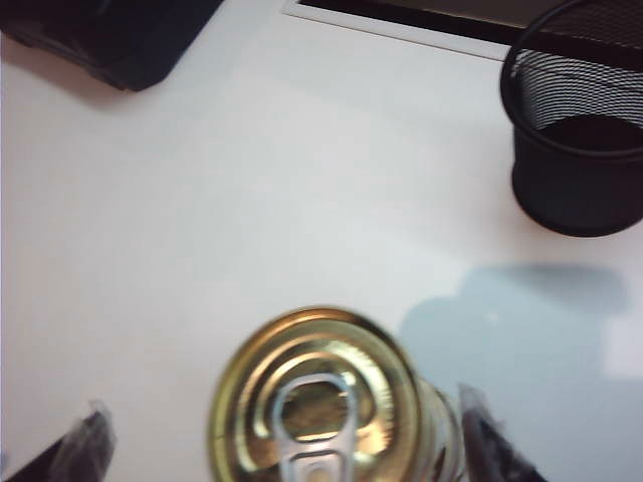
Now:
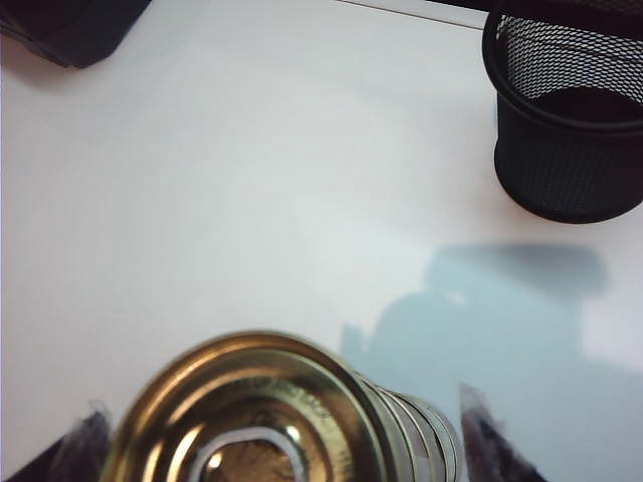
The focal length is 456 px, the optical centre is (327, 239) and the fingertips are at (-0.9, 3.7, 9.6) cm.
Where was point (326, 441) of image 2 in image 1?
[371, 383]
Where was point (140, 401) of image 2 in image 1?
[241, 350]
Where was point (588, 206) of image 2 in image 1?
[595, 221]
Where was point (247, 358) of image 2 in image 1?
[314, 326]
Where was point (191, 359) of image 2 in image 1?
[274, 326]
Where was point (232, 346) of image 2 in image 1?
[303, 318]
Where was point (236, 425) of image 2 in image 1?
[306, 372]
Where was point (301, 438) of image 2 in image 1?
[353, 381]
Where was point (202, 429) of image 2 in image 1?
[281, 374]
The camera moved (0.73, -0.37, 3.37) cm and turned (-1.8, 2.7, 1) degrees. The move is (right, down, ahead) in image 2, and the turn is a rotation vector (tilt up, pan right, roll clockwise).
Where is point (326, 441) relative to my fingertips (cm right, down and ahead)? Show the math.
Same point in image 1: (371, 383)
Lens distortion: small
Corrected for the turn = (371, 383) rotated by (1.8, -2.7, -1) degrees = (351, 366)
Parallax in y = 366 − 441 = -75 px
Pixels from centre = 366 − 239 = 127 px
Depth = (focal length × move down − pixels from centre × move ahead) / parallax = (456 × (-0.37) − 127 × 3.37) / (-75) = (-168.72 − 427.99) / (-75) = -596.71 / (-75) = 8.0 cm
Right of the camera = (x − centre x) × depth / focal length = (326 − 327) × 8.0 / 456 = 0.0 cm
Down from the camera = (y − centre y) × depth / focal length = (441 − 239) × 8.0 / 456 = 3.5 cm
Offset = (right, down, depth) − fingertips = (0.0, 3.5, 8.0) − (-0.9, 3.7, 9.6) = (0.9, -0.2, -1.6) cm
Between the fingers? maybe
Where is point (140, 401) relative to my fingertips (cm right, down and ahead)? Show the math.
Same point in image 1: (241, 350)
Lens distortion: small
Corrected for the turn = (241, 350) rotated by (1.8, -2.7, -1) degrees = (221, 338)
Parallax in x = 221 − 140 = 81 px
Pixels from centre = 221 − 327 = -106 px
Depth = (focal length × move right − pixels from centre × move ahead) / parallax = (456 × 0.73 − (-106) × 3.37) / 81 = (332.88 − (-357.22)) / 81 = 690.1 / 81 = 8.5 cm
Right of the camera = (x − centre x) × depth / focal length = (140 − 327) × 8.5 / 456 = -3.5 cm
Down from the camera = (y − centre y) × depth / focal length = (401 − 239) × 8.5 / 456 = 3.0 cm
Offset = (right, down, depth) − fingertips = (-3.5, 3.0, 8.5) − (-0.9, 3.7, 9.6) = (-2.6, -0.7, -1.1) cm
Between the fingers? maybe
